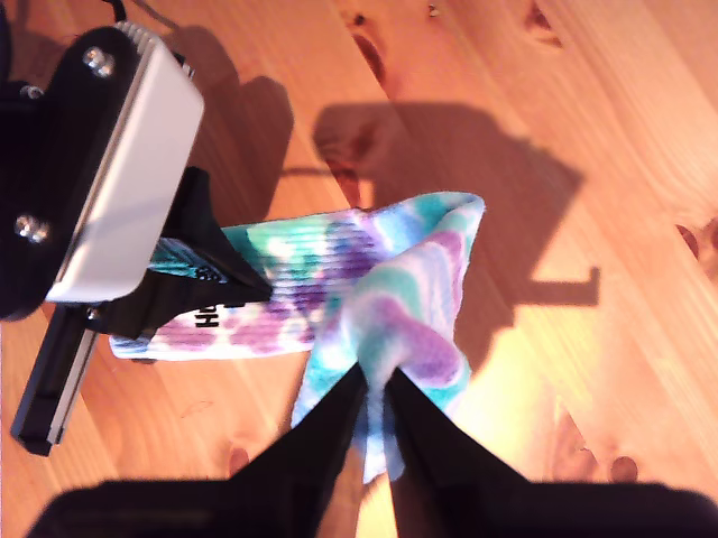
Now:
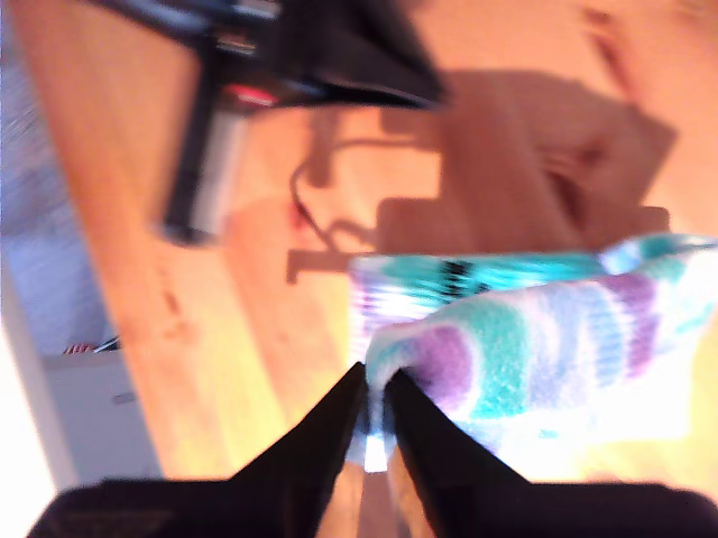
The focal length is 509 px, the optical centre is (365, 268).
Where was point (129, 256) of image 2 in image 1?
out of view
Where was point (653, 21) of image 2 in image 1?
[400, 22]
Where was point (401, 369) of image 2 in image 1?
moved
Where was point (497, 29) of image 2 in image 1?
[270, 37]
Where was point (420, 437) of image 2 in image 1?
on the gripper
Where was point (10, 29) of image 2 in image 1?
out of view
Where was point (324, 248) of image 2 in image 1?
hidden
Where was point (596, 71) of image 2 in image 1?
[358, 69]
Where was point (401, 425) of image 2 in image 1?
on the gripper
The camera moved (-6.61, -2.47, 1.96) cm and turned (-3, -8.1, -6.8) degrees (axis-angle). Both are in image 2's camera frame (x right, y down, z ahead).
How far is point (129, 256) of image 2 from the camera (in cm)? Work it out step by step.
Same point in image 1: out of view, so can't triangulate
Depth by eye ≈ 32.9 cm
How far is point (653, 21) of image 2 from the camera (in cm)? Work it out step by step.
Same point in image 1: (400, 22)
Lens distortion: small
With the camera's turn undone = (400, 22) rotated by (3, 8.1, 6.8) degrees = (508, -8)
Parallax in x = 508 − 653 = -145 px
Pixels from centre = 508 − 365 = 143 px
Depth = (focal length × move right − pixels from centre × move ahead) / parallax = (509 × (-6.61) − 143 × 1.96) / (-145) = (-3364.49 − 280.28) / (-145) = -3644.77 / (-145) = 25.1 cm
